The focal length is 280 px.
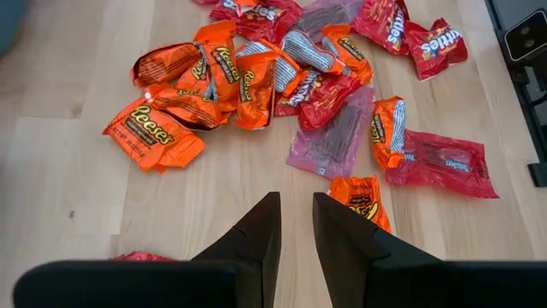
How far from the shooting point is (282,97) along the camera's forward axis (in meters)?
0.265

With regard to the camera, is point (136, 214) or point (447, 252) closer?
point (136, 214)

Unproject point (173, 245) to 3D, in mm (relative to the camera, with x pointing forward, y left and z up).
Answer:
(218, 81, -70)

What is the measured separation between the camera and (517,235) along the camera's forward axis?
0.873 feet

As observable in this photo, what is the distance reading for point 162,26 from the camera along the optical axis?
282mm

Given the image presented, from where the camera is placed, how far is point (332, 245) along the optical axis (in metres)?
0.081

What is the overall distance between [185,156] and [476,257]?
0.279 m

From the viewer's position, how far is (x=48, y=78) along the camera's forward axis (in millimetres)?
246

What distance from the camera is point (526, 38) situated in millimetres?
317

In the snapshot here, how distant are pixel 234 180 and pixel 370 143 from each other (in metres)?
0.138

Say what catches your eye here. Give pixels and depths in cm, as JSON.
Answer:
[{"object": "orange packet", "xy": [363, 198], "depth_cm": 23.5}]

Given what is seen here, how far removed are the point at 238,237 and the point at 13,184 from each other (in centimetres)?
24.5

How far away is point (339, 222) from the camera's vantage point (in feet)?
0.253

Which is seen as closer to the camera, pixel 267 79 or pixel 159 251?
pixel 159 251

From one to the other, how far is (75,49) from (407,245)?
1.047 feet

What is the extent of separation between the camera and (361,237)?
68 millimetres

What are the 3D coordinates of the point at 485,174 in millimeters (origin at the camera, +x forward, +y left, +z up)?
(275, -211, -17)

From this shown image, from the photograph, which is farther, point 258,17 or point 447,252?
point 258,17
